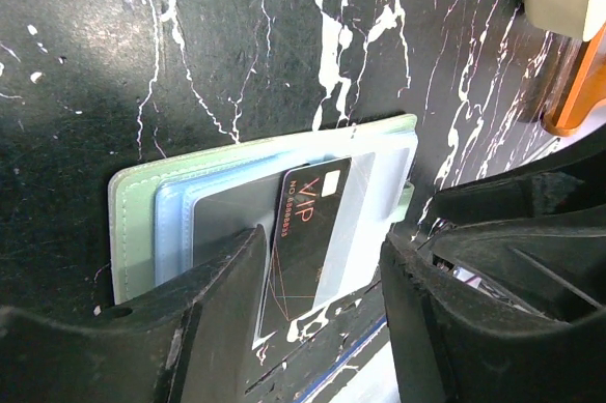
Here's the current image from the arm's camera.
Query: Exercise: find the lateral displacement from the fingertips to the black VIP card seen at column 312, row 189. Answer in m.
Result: 0.003 m left
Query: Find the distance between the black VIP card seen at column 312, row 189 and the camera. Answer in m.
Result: 0.160 m
